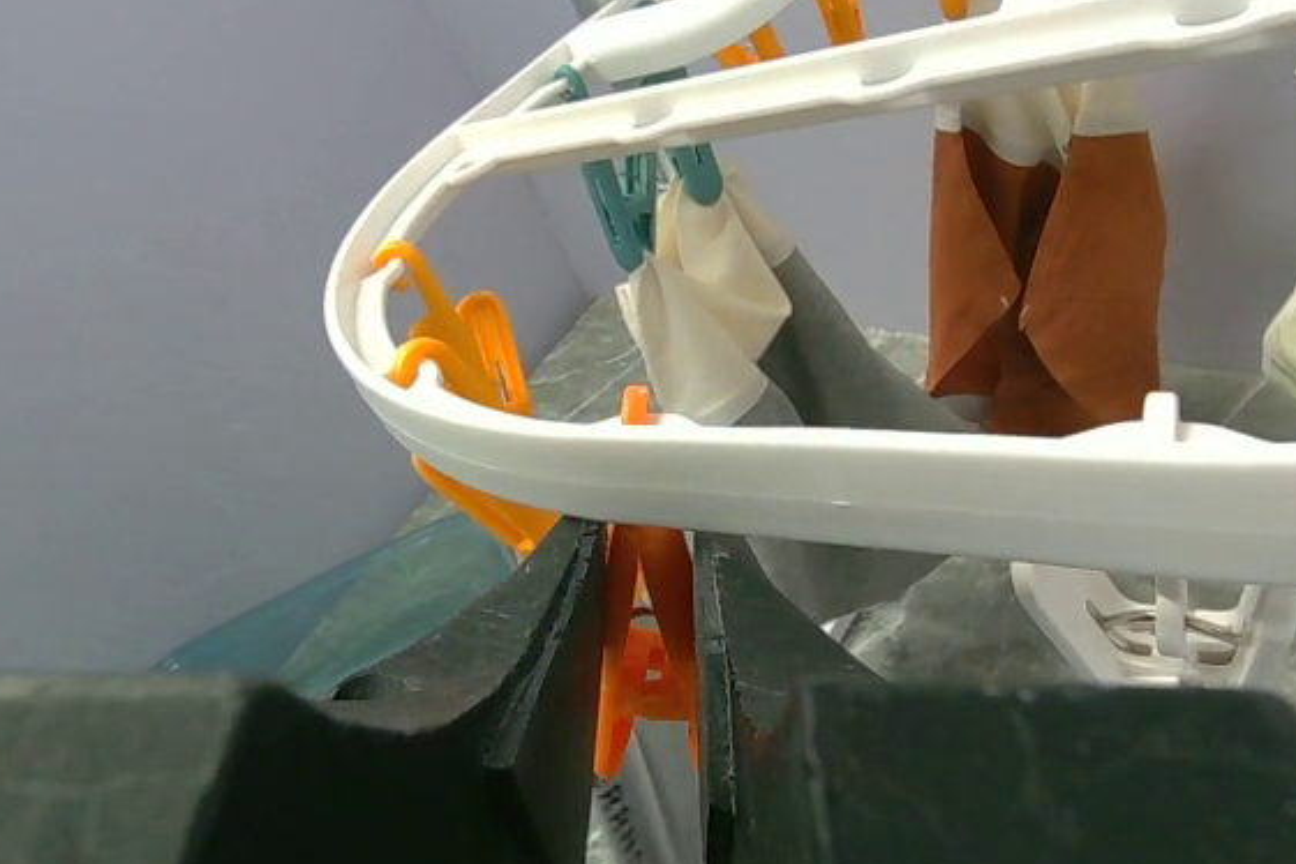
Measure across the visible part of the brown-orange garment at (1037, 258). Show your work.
True size ≈ 11.5 cm
Edge pixels: (932, 258), (1163, 258)
Size in the image = 1163 − 932 = 231 px
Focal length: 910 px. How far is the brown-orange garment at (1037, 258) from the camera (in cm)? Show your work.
Distance from the camera = focal length × true size / size in the image = 910 × 11.5 / 231 = 45.3 cm
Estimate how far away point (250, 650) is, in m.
0.736
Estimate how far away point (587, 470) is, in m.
0.129
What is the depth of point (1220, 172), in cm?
52.8
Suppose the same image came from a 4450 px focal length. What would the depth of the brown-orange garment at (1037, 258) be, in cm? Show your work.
Distance from the camera = focal length × true size / size in the image = 4450 × 11.5 / 231 = 221.5 cm
